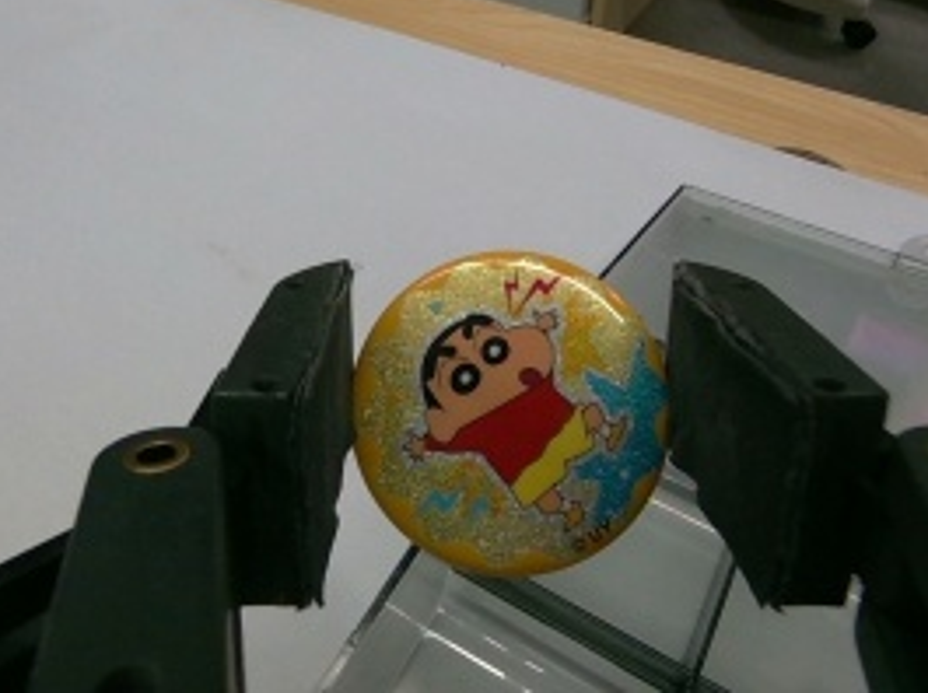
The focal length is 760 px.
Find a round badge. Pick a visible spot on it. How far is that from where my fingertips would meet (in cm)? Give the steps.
Where the fingertips would meet: at (503, 331), depth ≈ 11.2 cm
Round badge: at (509, 418), depth ≈ 9.0 cm
Ahead = object depth - fingertip depth = 9.0 - 11.2 = -2.2 cm
Right of the fingertips ≈ -0.1 cm
Down from the fingertips ≈ 0.9 cm
Straight-line distance = √(ahead² + right² + down²) = √((-2.2)² + (-0.1)² + 0.9²) = 2.4 cm
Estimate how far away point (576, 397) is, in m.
0.090
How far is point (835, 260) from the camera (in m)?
0.274
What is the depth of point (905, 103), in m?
1.415
